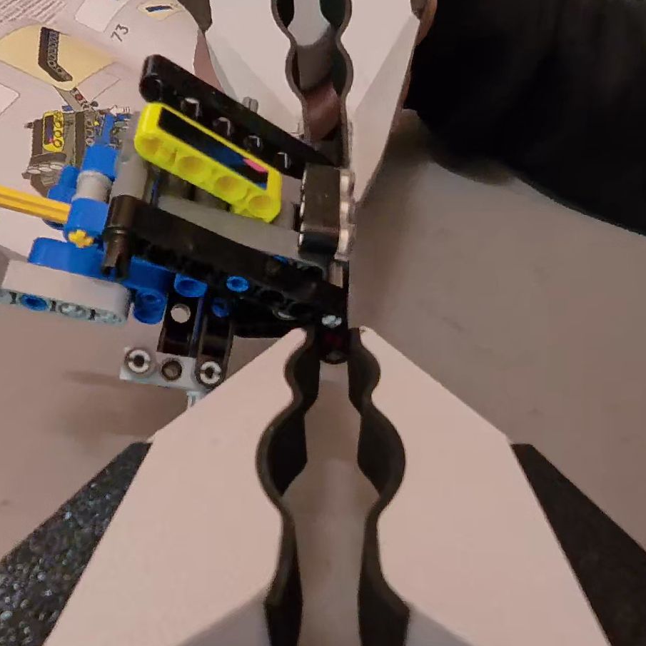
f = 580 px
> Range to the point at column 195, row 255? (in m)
About 0.120 m
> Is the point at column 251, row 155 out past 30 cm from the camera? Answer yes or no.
No
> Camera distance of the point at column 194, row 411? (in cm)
About 10.4 cm
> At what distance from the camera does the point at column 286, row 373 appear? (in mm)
About 114 mm
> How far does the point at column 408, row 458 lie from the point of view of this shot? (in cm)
About 9.1 cm
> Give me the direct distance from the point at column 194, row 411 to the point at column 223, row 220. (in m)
About 0.045 m
